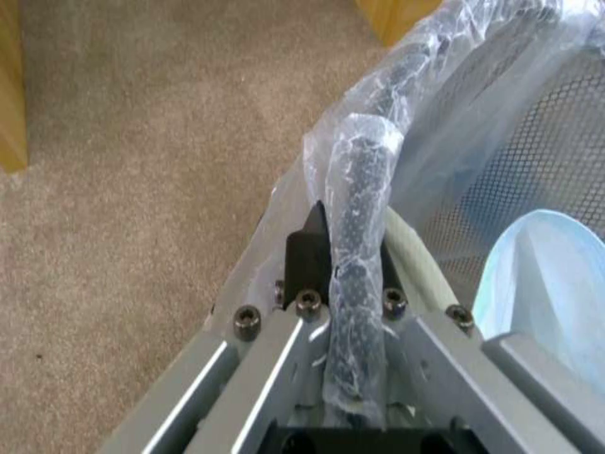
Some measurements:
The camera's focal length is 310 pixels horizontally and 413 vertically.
camera depth of the crinkly plastic bag near (403, 113): 107 millimeters.
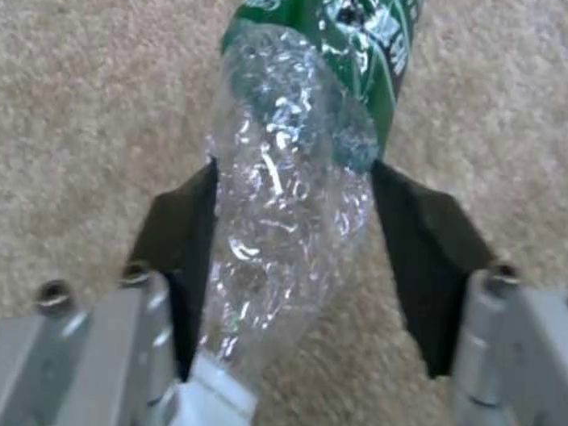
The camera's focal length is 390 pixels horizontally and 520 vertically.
camera depth of the crushed green-label bottle near (311, 147): 126 millimeters.
